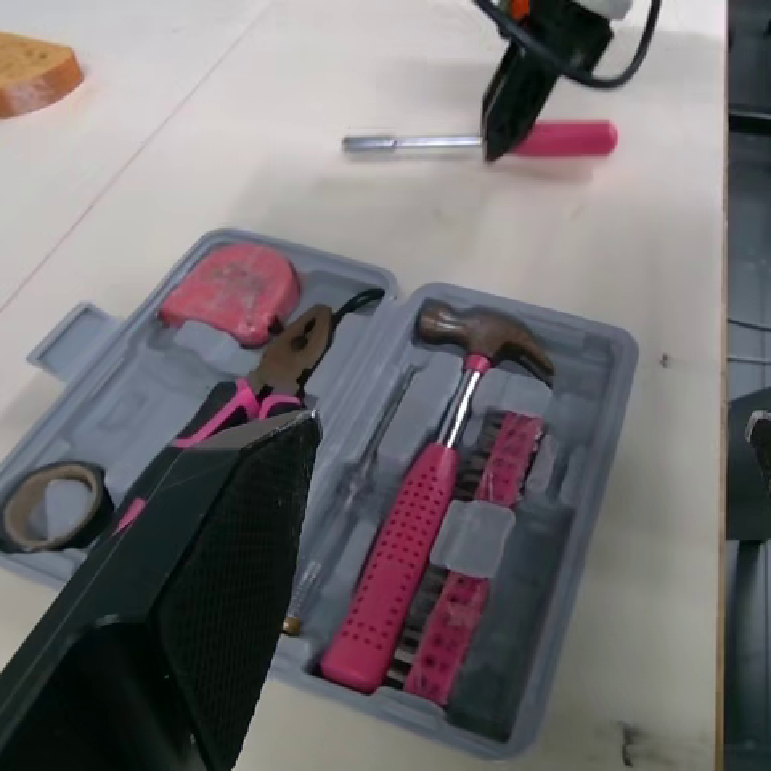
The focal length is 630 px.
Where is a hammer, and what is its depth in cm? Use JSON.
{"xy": [355, 662], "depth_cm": 22.5}
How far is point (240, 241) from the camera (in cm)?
34.8
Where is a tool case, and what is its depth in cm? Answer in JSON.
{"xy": [137, 376], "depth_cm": 30.2}
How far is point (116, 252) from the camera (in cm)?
36.5
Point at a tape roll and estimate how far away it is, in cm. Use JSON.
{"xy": [13, 534], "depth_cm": 25.6}
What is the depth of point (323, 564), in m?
0.253
